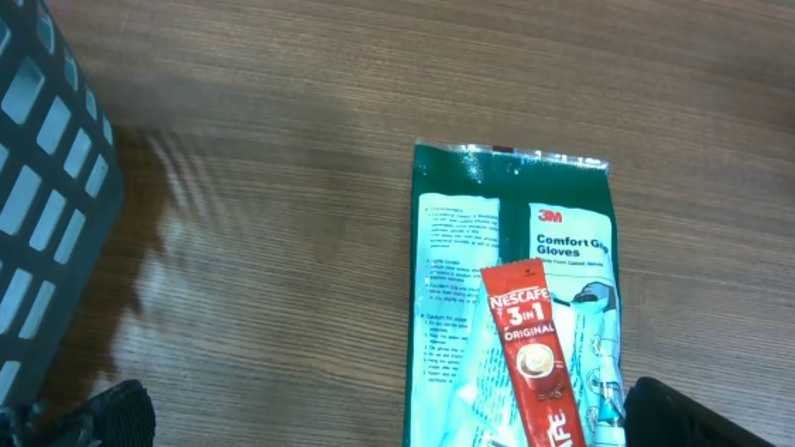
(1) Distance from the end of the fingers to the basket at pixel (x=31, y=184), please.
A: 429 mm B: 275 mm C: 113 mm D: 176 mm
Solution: D
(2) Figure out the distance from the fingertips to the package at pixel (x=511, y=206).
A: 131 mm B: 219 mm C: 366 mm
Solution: B
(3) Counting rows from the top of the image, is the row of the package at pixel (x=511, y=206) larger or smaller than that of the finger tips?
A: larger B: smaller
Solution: B
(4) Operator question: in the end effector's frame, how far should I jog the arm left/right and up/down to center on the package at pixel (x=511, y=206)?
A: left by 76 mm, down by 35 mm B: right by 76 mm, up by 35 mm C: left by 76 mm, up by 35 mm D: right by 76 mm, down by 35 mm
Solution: D
